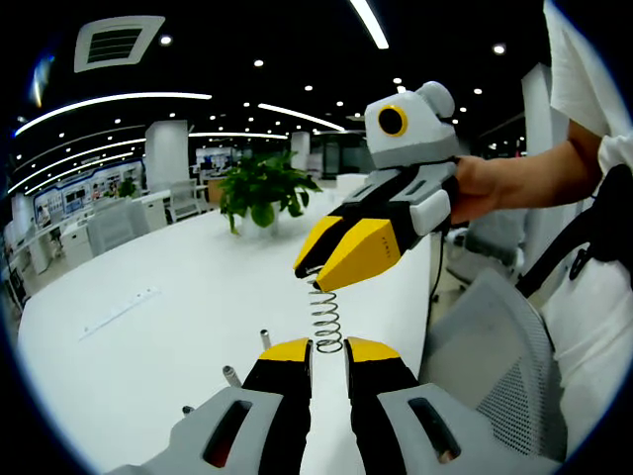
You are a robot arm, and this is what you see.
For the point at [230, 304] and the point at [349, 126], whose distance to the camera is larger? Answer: point at [349, 126]
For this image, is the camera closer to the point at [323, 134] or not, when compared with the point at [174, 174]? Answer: No.
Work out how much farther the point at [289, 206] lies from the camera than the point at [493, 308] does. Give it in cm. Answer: 51.3
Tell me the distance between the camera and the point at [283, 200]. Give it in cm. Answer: 68.0
